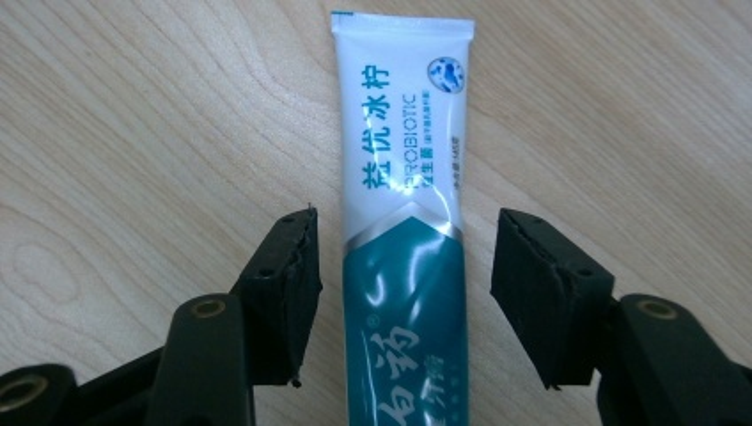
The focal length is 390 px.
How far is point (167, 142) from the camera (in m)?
0.125
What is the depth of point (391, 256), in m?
0.105
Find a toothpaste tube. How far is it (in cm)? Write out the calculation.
Pixel: (399, 54)
Edges: (344, 219), (460, 219)
Span in pixels = 460 - 344 = 116 px
True span ~ 3.2 cm
Depth = focal length * true span / span in pixels = 390 * 3.2 / 116 = 10.8 cm
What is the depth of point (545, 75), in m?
0.131
